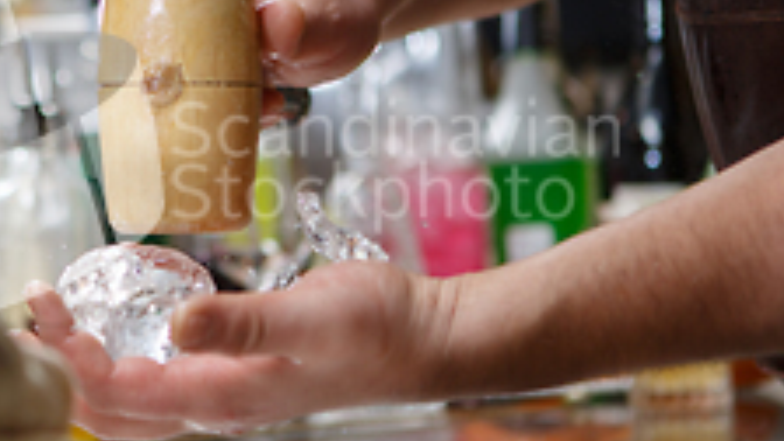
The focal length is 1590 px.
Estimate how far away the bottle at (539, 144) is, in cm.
165.5
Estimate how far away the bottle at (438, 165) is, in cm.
171.8
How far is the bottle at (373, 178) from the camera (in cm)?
157.5
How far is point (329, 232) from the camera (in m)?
1.04
